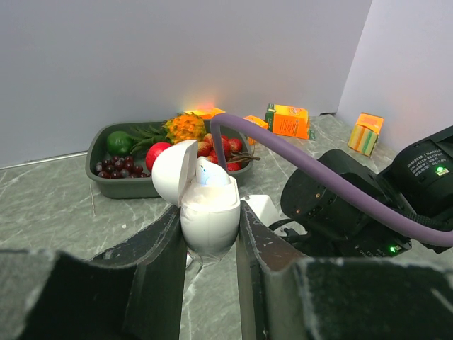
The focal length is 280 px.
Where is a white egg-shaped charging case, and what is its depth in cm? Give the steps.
Location: (191, 183)
Edges: (173, 145), (230, 246)
Span in pixels = √((230 - 173)² + (246 - 145)²) = 116 px
True span ≈ 4.8 cm
Depth = focal length · true span / span in pixels = 280 · 4.8 / 116 = 11.6 cm
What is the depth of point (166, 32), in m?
0.654
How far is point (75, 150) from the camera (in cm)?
71.8
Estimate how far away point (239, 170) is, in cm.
57.5
